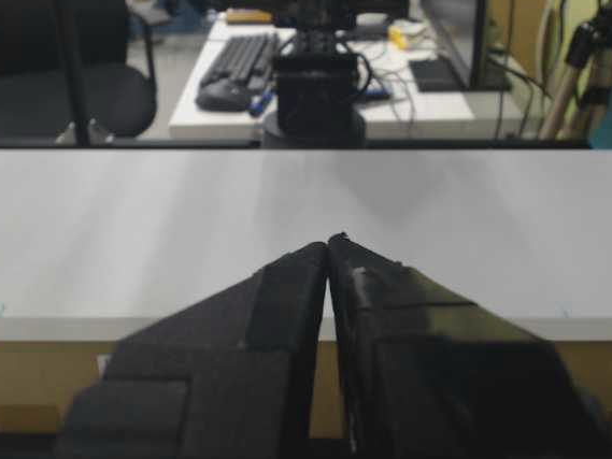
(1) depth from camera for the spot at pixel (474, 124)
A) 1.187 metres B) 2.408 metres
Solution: A
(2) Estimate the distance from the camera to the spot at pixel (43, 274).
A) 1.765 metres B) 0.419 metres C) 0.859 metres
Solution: B
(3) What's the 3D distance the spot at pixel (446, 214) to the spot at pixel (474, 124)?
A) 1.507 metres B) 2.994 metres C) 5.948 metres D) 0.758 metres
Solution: D
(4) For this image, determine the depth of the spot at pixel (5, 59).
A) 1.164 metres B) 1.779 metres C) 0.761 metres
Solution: B
